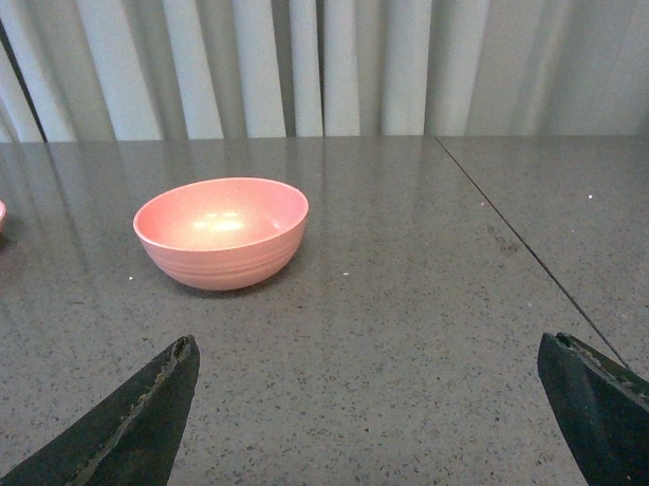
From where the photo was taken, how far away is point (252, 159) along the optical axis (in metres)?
0.623

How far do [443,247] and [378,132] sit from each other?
432 millimetres

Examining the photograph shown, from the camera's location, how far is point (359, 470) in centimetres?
19.8

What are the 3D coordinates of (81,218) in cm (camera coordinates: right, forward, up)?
(-26.2, 45.0, 2.7)

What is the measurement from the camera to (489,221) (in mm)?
433

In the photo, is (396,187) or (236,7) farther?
(236,7)

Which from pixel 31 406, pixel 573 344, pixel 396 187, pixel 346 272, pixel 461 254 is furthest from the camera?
pixel 396 187

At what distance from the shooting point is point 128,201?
19.39 inches

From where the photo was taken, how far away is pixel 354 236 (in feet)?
1.336

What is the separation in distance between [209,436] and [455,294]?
0.661 feet

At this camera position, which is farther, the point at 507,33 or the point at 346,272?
the point at 507,33

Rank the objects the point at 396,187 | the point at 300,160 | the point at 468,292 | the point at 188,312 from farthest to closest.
the point at 300,160 > the point at 396,187 > the point at 468,292 > the point at 188,312

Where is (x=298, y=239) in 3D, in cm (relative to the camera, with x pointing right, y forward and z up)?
(-2.0, 32.1, 0.3)

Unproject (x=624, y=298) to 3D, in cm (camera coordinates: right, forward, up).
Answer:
(22.9, 31.9, -4.2)

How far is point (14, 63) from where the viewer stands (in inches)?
26.49

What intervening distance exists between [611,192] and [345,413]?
45.6cm

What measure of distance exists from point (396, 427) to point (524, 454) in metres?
0.063

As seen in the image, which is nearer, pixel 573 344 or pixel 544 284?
pixel 573 344

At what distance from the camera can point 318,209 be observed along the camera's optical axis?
1.522 ft

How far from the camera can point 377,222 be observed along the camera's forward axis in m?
0.432

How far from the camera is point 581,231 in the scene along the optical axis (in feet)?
1.361

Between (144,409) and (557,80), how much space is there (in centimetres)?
83.6

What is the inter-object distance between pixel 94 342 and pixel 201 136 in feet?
1.708
